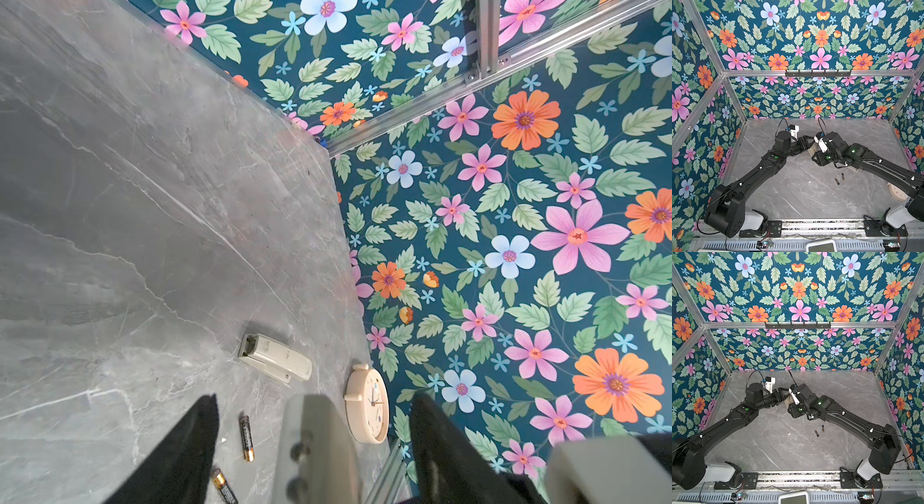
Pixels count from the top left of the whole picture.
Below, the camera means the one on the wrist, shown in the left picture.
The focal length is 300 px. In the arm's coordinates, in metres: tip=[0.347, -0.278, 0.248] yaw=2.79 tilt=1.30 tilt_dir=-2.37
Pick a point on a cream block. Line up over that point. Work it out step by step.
Cream block: pixel (276, 357)
Going straight down, the gripper lands at: (18, 436)
Error right in the picture ≈ 0.207 m
Error up in the picture ≈ 0.084 m
Picture right, in the arm's axes = (cos(yaw), sin(yaw)) = (cos(2.79), sin(2.79)) = (-0.939, 0.344)
Picture up, in the arm's axes = (-sin(yaw), cos(yaw)) = (-0.344, -0.939)
Move = error right × picture right + error up × picture up = 0.207 × (-0.939, 0.344) + 0.084 × (-0.344, -0.939) = (-0.223, -0.008) m
New position = tip + move = (0.347, -0.278) + (-0.223, -0.008) = (0.124, -0.286) m
Length of the move = √((-0.223)² + (-0.008)²) = 0.223 m
Lined up to begin with (within 0.02 m)? 0.223 ≥ 0.02, so no
